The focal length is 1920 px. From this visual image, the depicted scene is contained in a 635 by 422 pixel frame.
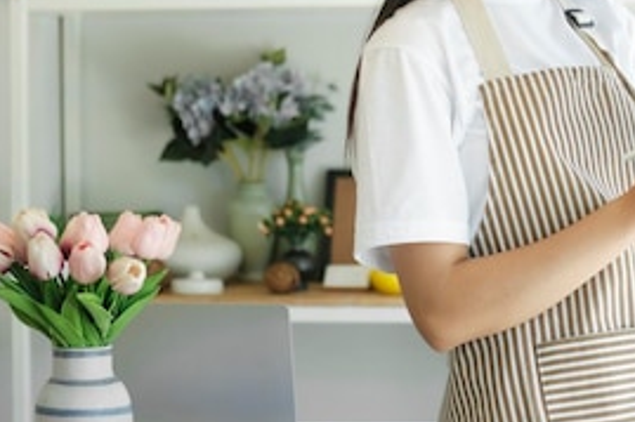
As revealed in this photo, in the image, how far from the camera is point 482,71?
2.05m

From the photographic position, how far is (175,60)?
4843 millimetres

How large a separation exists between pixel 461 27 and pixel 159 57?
2855 mm

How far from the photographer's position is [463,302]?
6.39 feet

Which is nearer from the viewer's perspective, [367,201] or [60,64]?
[367,201]

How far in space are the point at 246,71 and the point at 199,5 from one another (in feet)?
1.39

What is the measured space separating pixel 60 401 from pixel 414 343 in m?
2.51

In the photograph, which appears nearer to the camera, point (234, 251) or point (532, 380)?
point (532, 380)

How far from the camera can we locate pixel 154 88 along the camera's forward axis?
4745 millimetres

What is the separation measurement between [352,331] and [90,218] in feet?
8.30

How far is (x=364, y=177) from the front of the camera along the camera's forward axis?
6.59ft

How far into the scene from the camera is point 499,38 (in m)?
2.07

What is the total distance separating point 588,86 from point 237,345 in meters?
0.85

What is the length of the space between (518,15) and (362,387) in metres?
2.84

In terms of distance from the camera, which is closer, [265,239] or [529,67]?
[529,67]

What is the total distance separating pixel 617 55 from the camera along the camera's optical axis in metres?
2.21

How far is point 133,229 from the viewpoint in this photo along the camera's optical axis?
8.04 feet

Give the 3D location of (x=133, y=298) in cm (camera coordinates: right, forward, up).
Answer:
(-23, 246, -11)

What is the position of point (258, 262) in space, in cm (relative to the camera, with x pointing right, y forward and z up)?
(-14, 470, -13)

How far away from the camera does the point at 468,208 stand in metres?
2.04

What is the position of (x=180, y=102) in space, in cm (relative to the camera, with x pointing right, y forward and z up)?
(-33, 461, 26)
